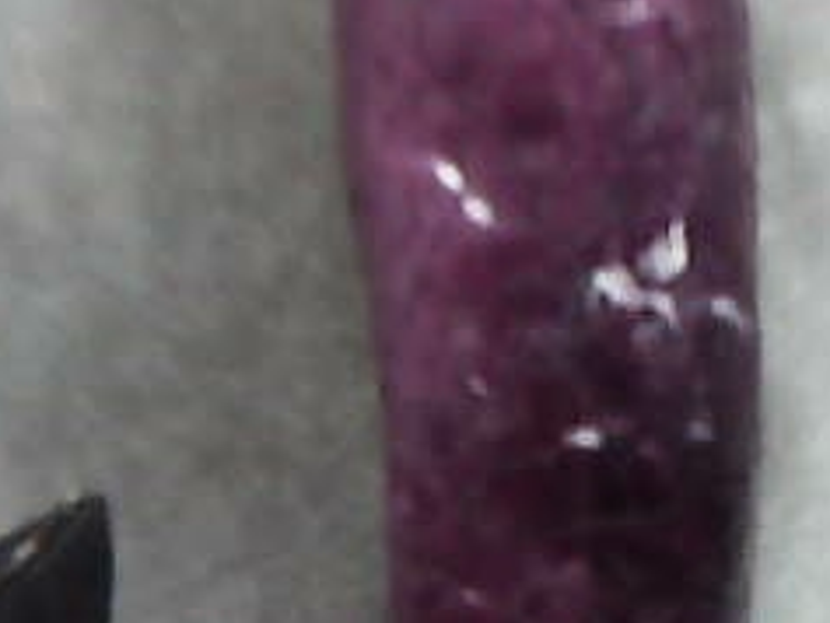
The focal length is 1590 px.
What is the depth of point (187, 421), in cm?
17.3
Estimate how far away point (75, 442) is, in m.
0.173
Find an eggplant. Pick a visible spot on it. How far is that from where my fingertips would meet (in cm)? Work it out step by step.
Where the fingertips would meet: pixel (652, 539), depth ≈ 13.3 cm
Eggplant: pixel (562, 432), depth ≈ 13.5 cm
Ahead = object depth - fingertip depth = 13.5 - 13.3 = 0.2 cm
Right of the fingertips ≈ -0.8 cm
Down from the fingertips ≈ -0.9 cm
Distance = √(ahead² + right² + down²) = √(0.2² + (-0.8)² + (-0.9)²) = 1.2 cm
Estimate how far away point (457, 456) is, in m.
0.137
